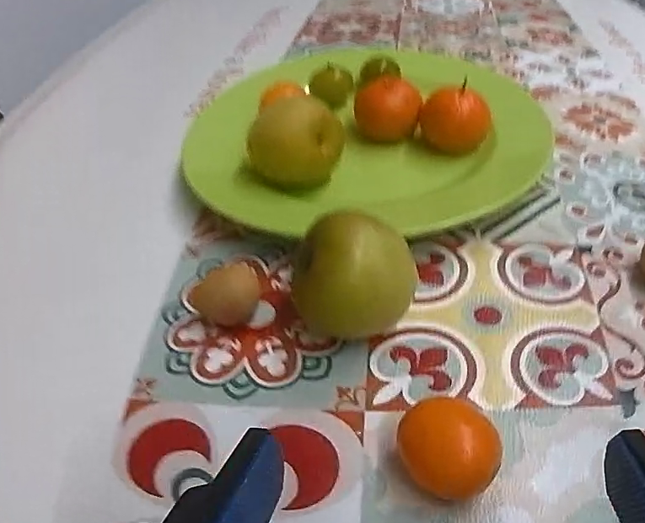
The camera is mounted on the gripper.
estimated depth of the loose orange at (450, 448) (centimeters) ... 14.4
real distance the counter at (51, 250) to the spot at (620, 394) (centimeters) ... 30.6
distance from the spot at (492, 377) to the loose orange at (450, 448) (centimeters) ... 5.3
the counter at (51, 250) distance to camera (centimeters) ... 28.3
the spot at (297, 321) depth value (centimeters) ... 22.1
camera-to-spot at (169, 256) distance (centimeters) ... 26.3
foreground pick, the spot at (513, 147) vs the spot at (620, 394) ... spot at (620, 394)
